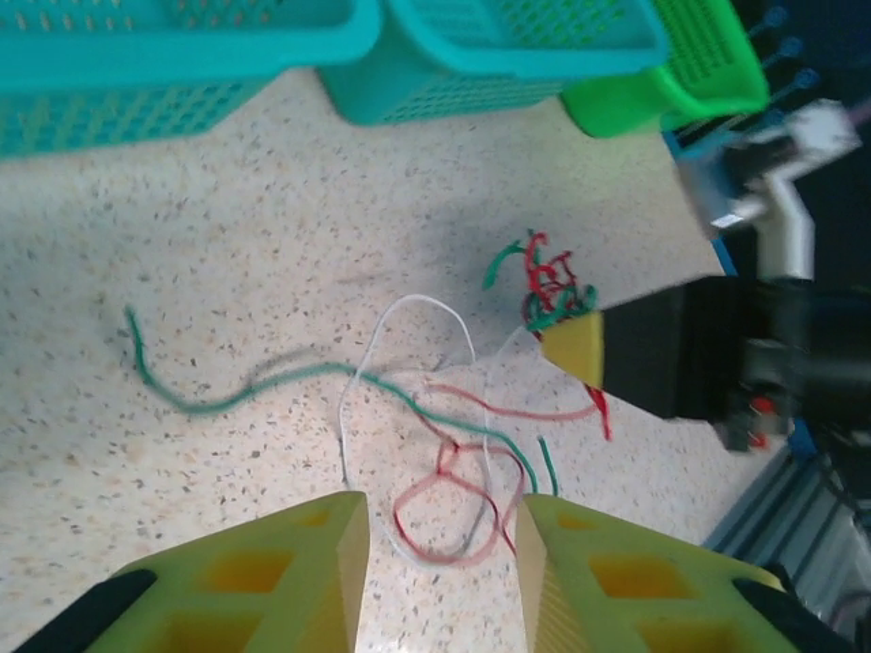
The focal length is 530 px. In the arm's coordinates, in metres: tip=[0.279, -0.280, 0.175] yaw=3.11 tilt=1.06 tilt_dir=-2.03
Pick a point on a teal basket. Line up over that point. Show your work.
Teal basket: at (449, 57)
Spot straight below the gripper: (209, 548)
Error right in the picture ~ 0.036 m
Error up in the picture ~ 0.194 m
Picture right, in the arm's axes = (cos(yaw), sin(yaw)) = (cos(3.11), sin(3.11)) = (-1.000, 0.032)
Picture up, in the arm's axes = (-sin(yaw), cos(yaw)) = (-0.032, -1.000)
Move = error right * picture right + error up * picture up = 0.036 * (-1.000, 0.032) + 0.194 * (-0.032, -1.000) = (-0.042, -0.193) m
Goal = tip + move = (0.279, -0.280) + (-0.042, -0.193) = (0.237, -0.473) m
Distance to move = sqrt((-0.042)**2 + (-0.193)**2) = 0.198 m
Lined up already (within 0.02 m)? 0.198 >= 0.02, so no
